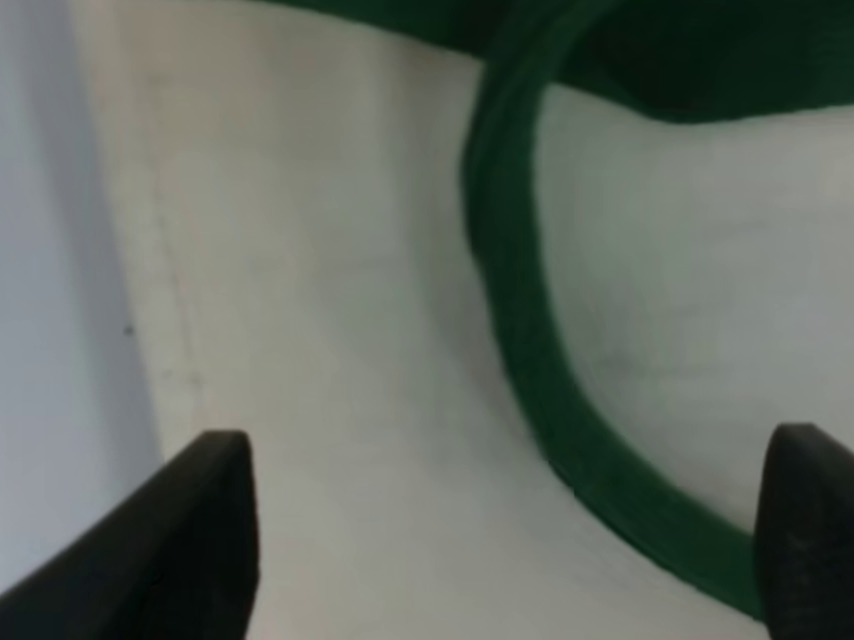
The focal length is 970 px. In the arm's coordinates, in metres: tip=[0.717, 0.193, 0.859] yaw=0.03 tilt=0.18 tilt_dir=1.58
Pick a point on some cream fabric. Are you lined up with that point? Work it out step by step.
Cream fabric: pixel (330, 271)
Where the gripper would land: (491, 298)
Offset right in the image ≈ -0.037 m
Offset up in the image ≈ 0.006 m
Image right, in the arm's axes = (cos(yaw), sin(yaw)) = (cos(0.03), sin(0.03)) = (1.000, 0.030)
Image up, in the arm's axes = (-sin(yaw), cos(yaw)) = (-0.030, 1.000)
Move = offset right × image right + offset up × image up = -0.037 × (1.000, 0.030) + 0.006 × (-0.030, 1.000) = (-0.037, 0.005) m
Goal = tip + move = (0.717, 0.193) + (-0.037, 0.005) = (0.680, 0.198) m
Length of the move = √((-0.037)² + 0.005²) = 0.037 m
Lined up (within 0.02 m)? 0.037 ≥ 0.02, so no
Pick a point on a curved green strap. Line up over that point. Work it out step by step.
Curved green strap: pixel (510, 271)
Where the gripper would land: (491, 298)
Offset right in the image ≈ 0.004 m
Offset up in the image ≈ 0.007 m
Image right, in the arm's axes = (cos(yaw), sin(yaw)) = (cos(0.03), sin(0.03)) = (1.000, 0.030)
Image up, in the arm's axes = (-sin(yaw), cos(yaw)) = (-0.030, 1.000)
Move = offset right × image right + offset up × image up = 0.004 × (1.000, 0.030) + 0.007 × (-0.030, 1.000) = (0.004, 0.007) m
Goal = tip + move = (0.717, 0.193) + (0.004, 0.007) = (0.721, 0.200) m
Length of the move = √(0.004² + 0.007²) = 0.008 m
Lined up before moving (within 0.02 m)? 0.008 < 0.02, so yes
